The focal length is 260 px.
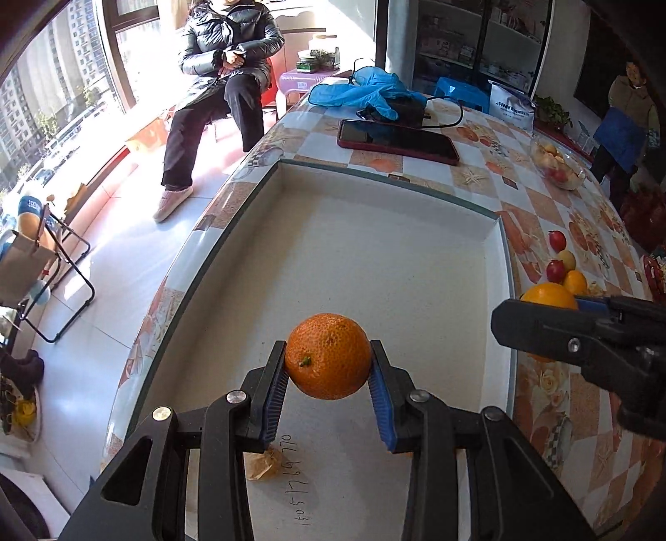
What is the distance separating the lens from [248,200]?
189 mm

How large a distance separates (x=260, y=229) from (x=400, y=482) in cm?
21.1

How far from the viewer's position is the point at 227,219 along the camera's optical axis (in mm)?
217

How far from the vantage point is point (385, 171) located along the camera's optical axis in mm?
261

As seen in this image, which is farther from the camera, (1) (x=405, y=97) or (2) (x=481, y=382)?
(1) (x=405, y=97)

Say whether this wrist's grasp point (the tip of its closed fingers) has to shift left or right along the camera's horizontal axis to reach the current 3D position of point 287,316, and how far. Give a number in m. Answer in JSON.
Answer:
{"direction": "left", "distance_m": 0.027}

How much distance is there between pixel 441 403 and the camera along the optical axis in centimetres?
7.2

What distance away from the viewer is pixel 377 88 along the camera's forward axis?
0.960 ft

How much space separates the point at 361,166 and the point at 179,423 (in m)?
0.281

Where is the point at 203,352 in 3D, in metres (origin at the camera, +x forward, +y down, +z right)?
(0.155, 0.046, -0.083)

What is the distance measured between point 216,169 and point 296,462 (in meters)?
1.377

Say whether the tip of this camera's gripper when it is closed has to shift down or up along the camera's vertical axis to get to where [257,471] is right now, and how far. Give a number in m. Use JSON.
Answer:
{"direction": "down", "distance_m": 0.063}

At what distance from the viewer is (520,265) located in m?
0.197

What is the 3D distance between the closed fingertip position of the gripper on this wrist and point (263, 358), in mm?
50

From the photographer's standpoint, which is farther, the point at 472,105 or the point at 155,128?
the point at 155,128

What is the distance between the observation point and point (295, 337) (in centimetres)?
10.4

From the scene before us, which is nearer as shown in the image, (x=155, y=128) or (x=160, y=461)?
(x=160, y=461)

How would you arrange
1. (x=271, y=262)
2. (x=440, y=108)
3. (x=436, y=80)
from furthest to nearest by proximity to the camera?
(x=436, y=80) > (x=440, y=108) > (x=271, y=262)

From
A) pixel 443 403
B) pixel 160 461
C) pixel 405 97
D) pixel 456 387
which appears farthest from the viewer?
pixel 405 97

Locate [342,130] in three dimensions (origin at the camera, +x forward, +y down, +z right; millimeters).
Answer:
(294, -204, 20)

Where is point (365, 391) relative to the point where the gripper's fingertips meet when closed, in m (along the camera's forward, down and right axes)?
(0.016, 0.031, 0.024)

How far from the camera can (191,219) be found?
99.8 cm

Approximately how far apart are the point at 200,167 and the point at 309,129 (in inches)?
46.94

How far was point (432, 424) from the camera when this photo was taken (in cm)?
6.3

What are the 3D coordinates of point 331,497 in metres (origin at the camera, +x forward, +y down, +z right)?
(0.112, 0.125, 0.003)

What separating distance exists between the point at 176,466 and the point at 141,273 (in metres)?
1.086

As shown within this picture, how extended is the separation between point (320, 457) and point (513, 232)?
27.4 cm
